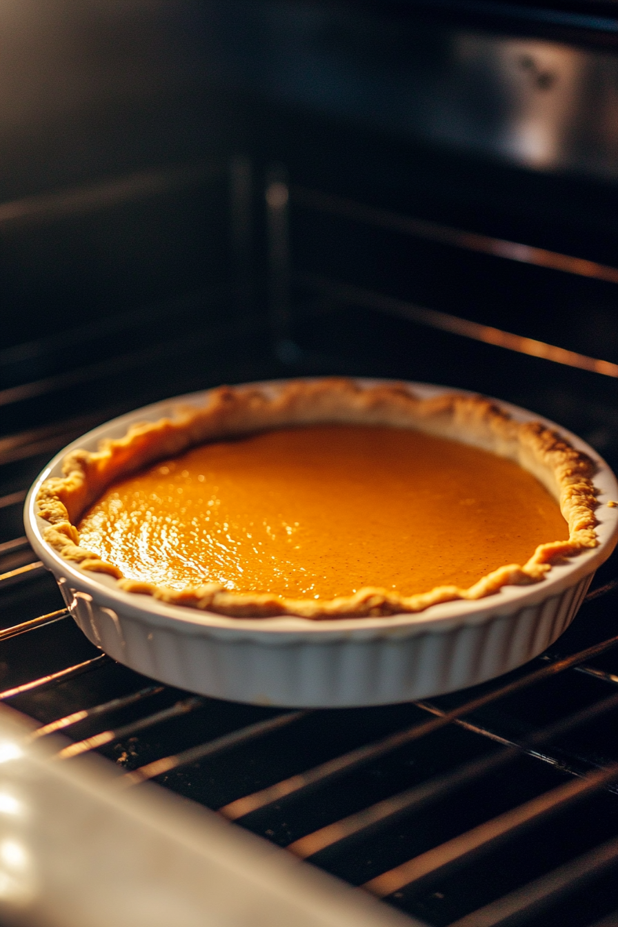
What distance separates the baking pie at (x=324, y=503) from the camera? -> 57.1 cm
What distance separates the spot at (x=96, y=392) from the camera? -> 75.7 cm
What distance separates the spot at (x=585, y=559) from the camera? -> 49.7 cm
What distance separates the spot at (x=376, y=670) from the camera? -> 47.5 cm
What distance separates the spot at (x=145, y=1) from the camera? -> 67.3 cm
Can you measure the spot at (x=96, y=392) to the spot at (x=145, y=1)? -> 21.0 cm
